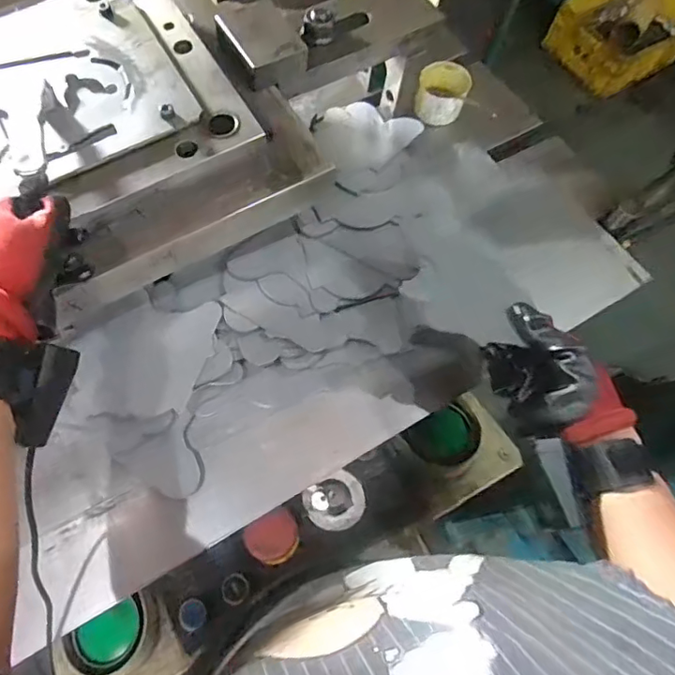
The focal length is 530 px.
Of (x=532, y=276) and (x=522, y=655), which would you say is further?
(x=532, y=276)

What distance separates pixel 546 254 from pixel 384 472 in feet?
1.080

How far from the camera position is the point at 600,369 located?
48.6 centimetres

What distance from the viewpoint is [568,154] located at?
2.394 ft

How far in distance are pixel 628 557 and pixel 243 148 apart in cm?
45.0

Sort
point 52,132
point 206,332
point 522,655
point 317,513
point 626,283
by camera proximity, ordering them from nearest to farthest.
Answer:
point 522,655, point 52,132, point 206,332, point 317,513, point 626,283

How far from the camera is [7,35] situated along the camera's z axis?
0.493 m

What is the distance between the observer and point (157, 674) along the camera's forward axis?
545 millimetres

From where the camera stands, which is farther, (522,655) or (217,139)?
(217,139)

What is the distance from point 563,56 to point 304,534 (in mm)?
2156

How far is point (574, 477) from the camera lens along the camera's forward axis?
1.511 ft

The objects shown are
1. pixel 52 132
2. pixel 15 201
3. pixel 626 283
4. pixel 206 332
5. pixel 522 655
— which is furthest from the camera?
pixel 626 283

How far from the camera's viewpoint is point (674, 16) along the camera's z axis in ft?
6.621

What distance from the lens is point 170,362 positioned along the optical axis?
52.9 cm

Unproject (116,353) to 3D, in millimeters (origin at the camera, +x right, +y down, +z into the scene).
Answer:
(-234, 17, 533)

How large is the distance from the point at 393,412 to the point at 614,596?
0.324m

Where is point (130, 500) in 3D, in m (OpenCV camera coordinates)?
(-0.213, 0.165, 0.526)

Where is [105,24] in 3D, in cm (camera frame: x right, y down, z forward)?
(-23.6, -31.9, 49.9)

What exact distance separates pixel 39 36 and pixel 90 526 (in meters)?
0.503

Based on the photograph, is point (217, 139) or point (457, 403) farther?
point (457, 403)

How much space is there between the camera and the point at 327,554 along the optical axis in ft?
1.966

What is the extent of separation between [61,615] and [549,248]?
0.672m

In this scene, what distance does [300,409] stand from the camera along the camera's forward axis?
23.32 inches
